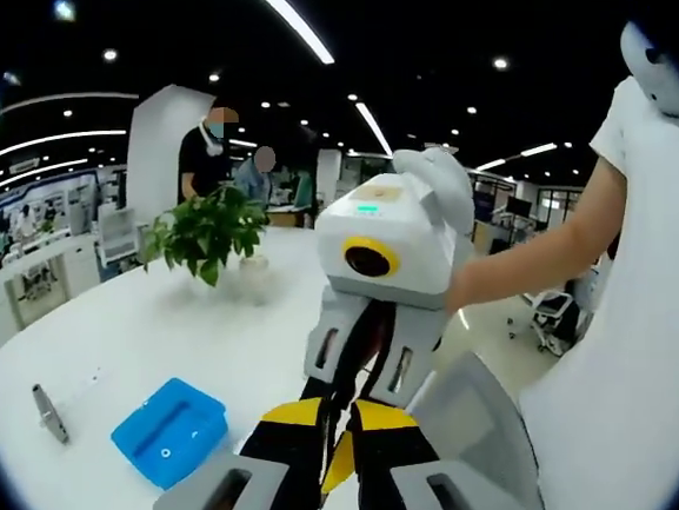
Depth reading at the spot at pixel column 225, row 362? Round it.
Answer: Looking through the camera, the spot at pixel column 225, row 362 is about 43 cm away.
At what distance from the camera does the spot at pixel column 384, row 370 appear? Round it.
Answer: Looking through the camera, the spot at pixel column 384, row 370 is about 12 cm away.
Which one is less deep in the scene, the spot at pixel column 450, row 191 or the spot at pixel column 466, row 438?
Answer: Measured from the camera, the closer of the spot at pixel column 450, row 191 and the spot at pixel column 466, row 438 is the spot at pixel column 450, row 191.
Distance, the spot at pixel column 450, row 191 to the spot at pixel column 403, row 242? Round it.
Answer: The real-world distance between the spot at pixel column 450, row 191 and the spot at pixel column 403, row 242 is approximately 3 cm.
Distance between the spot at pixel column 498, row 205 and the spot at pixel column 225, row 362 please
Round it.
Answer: The spot at pixel column 498, row 205 and the spot at pixel column 225, row 362 are 581 cm apart.
